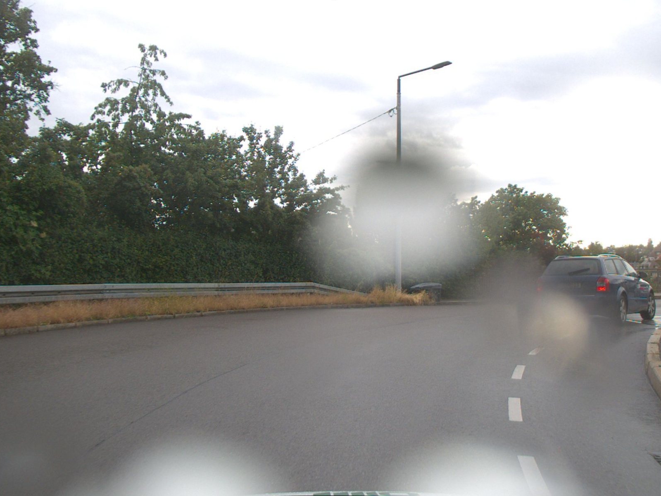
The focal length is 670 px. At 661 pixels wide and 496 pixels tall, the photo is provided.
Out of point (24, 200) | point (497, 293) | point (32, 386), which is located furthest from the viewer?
point (497, 293)

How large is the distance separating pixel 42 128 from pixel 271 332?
328 inches

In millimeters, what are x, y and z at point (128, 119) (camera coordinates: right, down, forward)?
(-5915, -3588, 19488)

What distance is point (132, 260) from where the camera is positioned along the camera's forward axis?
60.4ft

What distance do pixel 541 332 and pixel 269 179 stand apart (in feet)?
45.1

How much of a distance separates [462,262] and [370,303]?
905 centimetres

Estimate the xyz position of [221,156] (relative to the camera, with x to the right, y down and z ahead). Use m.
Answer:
(-3.73, -2.97, 22.81)

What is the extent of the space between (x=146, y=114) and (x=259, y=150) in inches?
187

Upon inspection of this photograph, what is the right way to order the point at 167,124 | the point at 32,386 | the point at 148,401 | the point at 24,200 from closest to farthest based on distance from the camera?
1. the point at 148,401
2. the point at 32,386
3. the point at 24,200
4. the point at 167,124

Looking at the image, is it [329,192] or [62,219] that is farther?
[329,192]

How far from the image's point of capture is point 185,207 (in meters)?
24.8

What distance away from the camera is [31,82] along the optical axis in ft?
62.6

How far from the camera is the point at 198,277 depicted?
2037 cm

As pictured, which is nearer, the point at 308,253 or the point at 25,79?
the point at 25,79

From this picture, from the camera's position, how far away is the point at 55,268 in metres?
16.3

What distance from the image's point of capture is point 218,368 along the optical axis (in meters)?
8.41

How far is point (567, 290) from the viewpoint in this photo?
44.5 feet

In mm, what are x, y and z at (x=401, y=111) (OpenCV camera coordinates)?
(2706, -4957, 25417)

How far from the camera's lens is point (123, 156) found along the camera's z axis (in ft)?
59.9

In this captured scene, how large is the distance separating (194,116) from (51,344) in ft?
45.8

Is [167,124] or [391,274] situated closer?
[167,124]

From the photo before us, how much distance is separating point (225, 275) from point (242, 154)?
485 centimetres

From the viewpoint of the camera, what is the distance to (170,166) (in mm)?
20162
